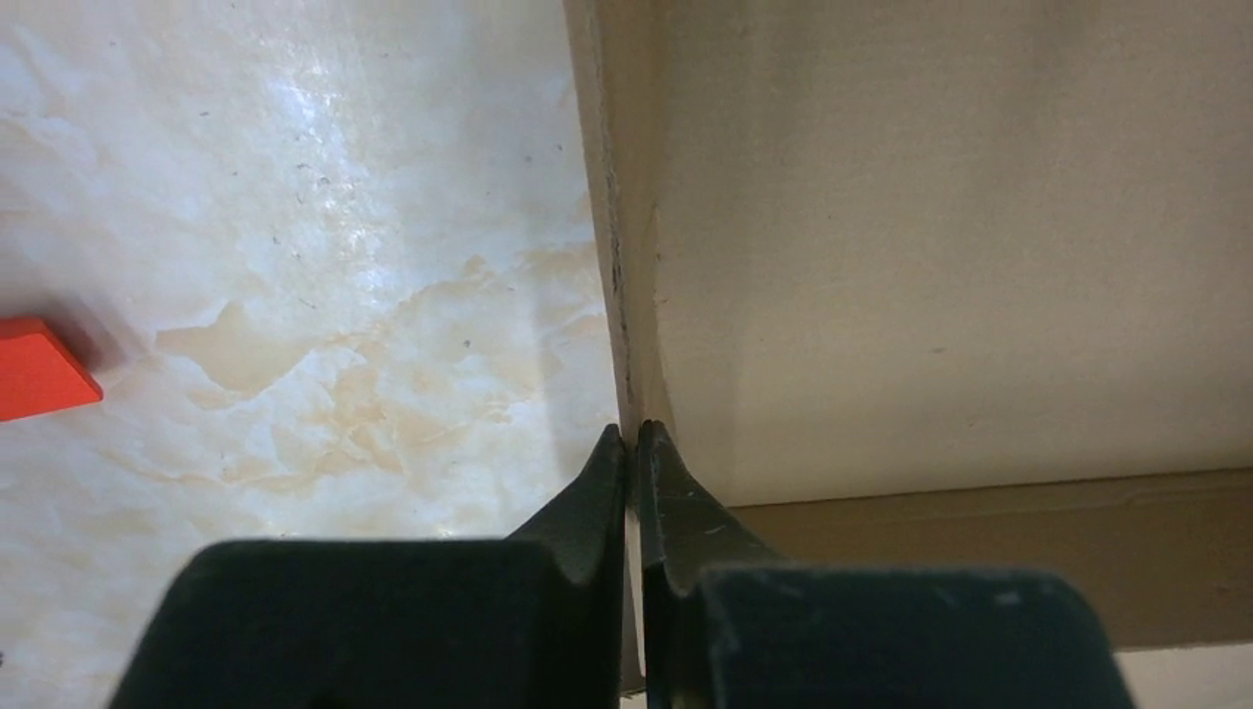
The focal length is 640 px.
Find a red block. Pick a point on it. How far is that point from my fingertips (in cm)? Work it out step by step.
Where the fingertips would meet: pixel (637, 437), depth ≈ 14.9 cm
Red block: pixel (45, 380), depth ≈ 17.2 cm
Ahead = object depth - fingertip depth = 17.2 - 14.9 = 2.3 cm
Right of the fingertips ≈ -16.2 cm
Down from the fingertips ≈ -1.2 cm
Distance = sqrt(ahead^2 + right^2 + down^2) = sqrt(2.3^2 + (-16.2)^2 + (-1.2)^2) = 16.4 cm
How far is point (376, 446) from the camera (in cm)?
21.1
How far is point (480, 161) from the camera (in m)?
0.158
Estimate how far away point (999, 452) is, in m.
0.220
